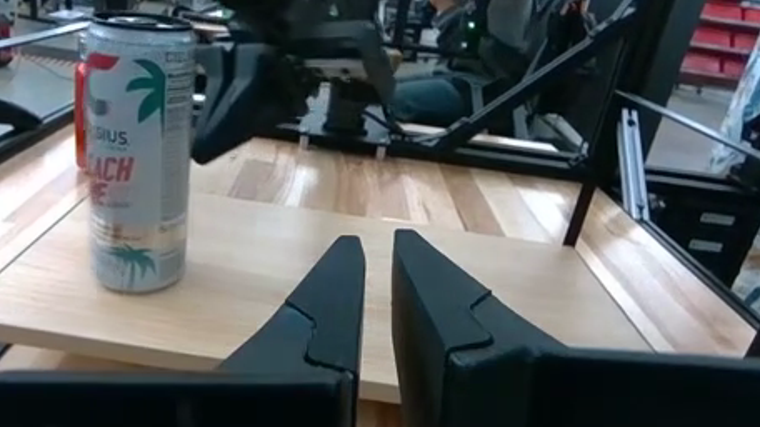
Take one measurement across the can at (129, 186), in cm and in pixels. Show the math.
True size ~ 16.0 cm
Opposite edges: (125, 292), (138, 14)
Size in pixels = sqrt((138 - 125)**2 + (292 - 14)**2) = 278 px
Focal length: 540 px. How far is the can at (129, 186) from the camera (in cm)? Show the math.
Distance from the camera = focal length * true size / size in pixels = 540 * 16.0 / 278 = 31.1 cm
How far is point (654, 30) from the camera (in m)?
0.689
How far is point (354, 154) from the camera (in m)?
0.750
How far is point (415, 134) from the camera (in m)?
0.789
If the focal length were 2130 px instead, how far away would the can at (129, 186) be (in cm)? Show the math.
Distance from the camera = focal length * true size / size in pixels = 2130 * 16.0 / 278 = 122.6 cm
